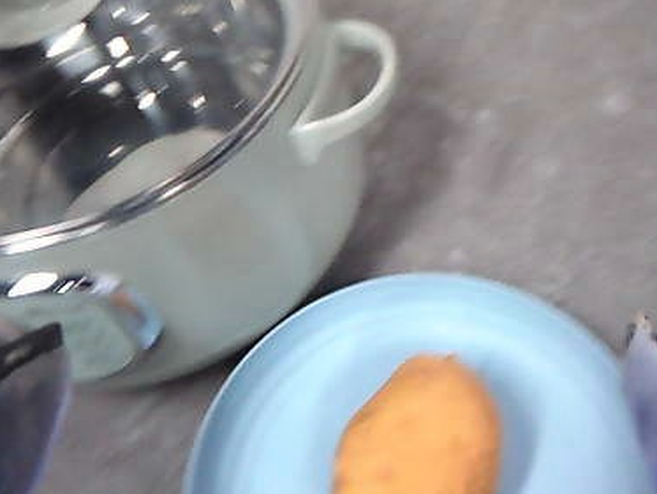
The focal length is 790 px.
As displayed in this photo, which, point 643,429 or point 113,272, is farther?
point 113,272

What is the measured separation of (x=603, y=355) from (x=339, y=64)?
0.577 feet

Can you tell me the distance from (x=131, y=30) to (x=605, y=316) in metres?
0.298

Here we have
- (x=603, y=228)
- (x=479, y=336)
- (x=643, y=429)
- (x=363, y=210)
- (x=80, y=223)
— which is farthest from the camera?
(x=363, y=210)

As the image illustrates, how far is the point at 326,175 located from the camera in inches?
14.73

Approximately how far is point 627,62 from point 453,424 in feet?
0.935

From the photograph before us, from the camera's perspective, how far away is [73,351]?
0.345 metres

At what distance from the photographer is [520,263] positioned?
0.416 metres

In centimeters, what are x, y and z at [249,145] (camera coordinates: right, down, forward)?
(-3.2, -4.1, 31.9)

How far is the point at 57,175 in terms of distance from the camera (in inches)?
18.23

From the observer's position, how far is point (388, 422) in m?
0.316

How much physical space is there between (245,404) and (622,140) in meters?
0.257

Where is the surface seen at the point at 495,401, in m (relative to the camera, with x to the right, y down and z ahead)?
(0.077, 0.071, 0.371)

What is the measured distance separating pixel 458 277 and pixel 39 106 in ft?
0.848

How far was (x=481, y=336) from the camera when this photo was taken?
1.273ft

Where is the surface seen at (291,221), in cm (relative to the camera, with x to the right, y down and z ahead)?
(-1.7, -1.2, 36.4)

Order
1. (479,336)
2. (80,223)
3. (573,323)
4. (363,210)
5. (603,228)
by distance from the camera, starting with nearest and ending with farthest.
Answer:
1. (80,223)
2. (573,323)
3. (479,336)
4. (603,228)
5. (363,210)

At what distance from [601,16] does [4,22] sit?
0.367 metres

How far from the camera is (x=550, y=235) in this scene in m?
0.423

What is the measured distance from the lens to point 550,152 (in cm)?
45.5

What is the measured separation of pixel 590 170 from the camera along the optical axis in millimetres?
442

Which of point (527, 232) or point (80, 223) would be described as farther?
point (527, 232)

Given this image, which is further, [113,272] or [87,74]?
[87,74]
